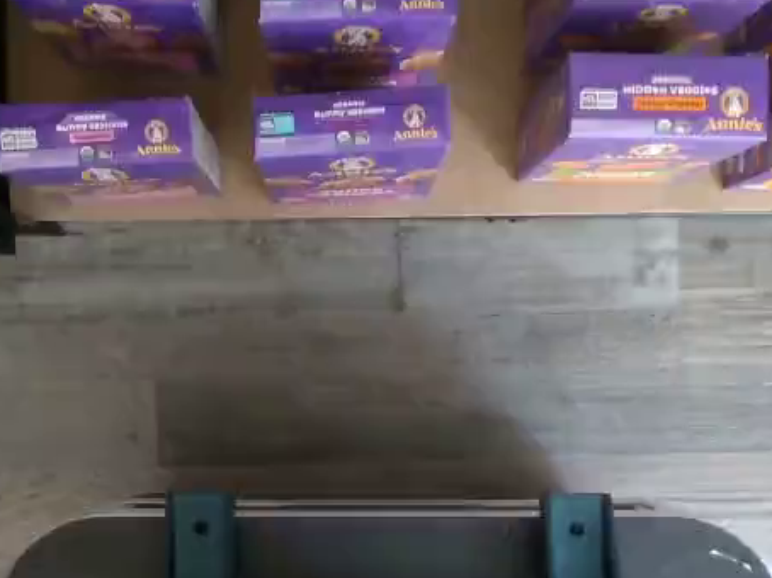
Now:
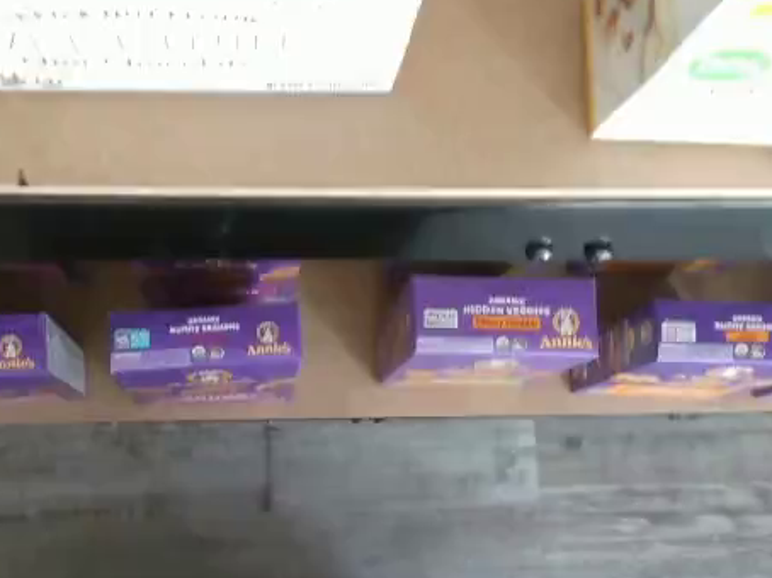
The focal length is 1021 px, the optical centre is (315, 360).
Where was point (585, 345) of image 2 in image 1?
[754, 128]
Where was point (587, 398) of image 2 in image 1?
[739, 194]
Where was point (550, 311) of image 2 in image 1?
[717, 91]
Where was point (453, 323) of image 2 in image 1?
[611, 104]
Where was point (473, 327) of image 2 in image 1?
[633, 108]
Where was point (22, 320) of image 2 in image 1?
[167, 104]
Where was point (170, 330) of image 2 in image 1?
[315, 114]
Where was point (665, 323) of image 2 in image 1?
out of view
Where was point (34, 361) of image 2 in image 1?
[180, 147]
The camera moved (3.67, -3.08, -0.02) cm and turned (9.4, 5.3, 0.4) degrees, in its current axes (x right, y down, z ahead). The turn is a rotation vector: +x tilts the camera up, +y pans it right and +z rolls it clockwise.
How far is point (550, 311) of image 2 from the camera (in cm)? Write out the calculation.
In image 1: (717, 91)
Lens distortion: small
With the camera's turn undone = (717, 91) rotated by (-9.4, -5.3, -0.4) degrees = (600, 267)
Shift in x = 600 - 550 = 50 px
Pixels from centre = 600 - 315 = 285 px
Depth = (focal length * move right - pixels from centre * move ahead) / shift = (1021 * 3.67 - 285 * (-0.02)) / 50 = (3747.07 - (-5.7)) / 50 = 3752.77 / 50 = 75.1 cm
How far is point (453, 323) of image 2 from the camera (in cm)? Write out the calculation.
In image 1: (611, 104)
Lens distortion: small
With the camera's turn undone = (611, 104) rotated by (-9.4, -5.3, -0.4) degrees = (503, 279)
Shift in x = 503 - 453 = 50 px
Pixels from centre = 503 - 315 = 188 px
Depth = (focal length * move right - pixels from centre * move ahead) / shift = (1021 * 3.67 - 188 * (-0.02)) / 50 = (3747.07 - (-3.76)) / 50 = 3750.83 / 50 = 75.0 cm
